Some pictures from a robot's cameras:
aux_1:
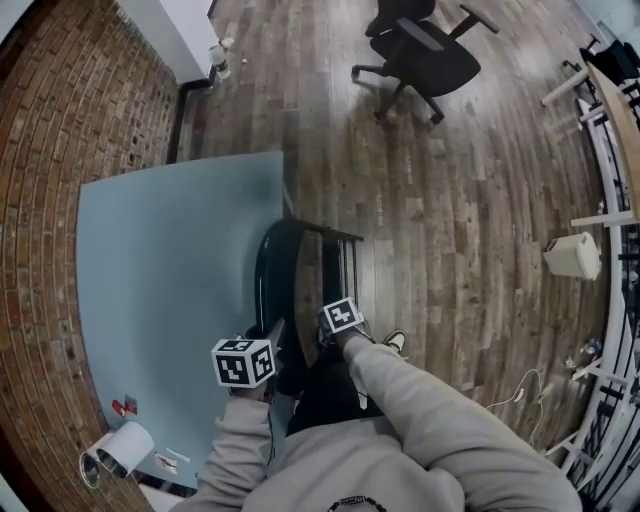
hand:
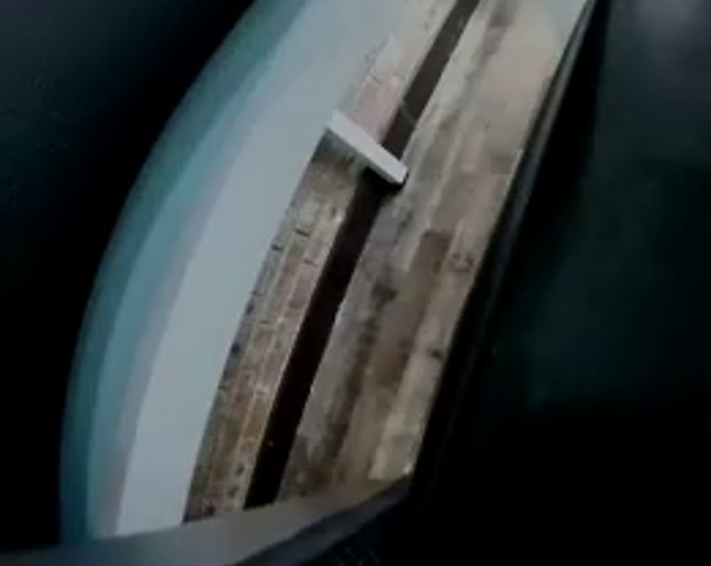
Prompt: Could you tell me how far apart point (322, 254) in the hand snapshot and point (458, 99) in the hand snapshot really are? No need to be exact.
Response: 61 cm

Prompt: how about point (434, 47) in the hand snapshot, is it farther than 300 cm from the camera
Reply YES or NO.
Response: NO

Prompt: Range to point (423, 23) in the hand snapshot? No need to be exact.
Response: 118 cm

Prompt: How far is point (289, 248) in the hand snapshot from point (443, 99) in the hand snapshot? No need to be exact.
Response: 65 cm

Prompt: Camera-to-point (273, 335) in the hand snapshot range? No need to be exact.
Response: 118 cm

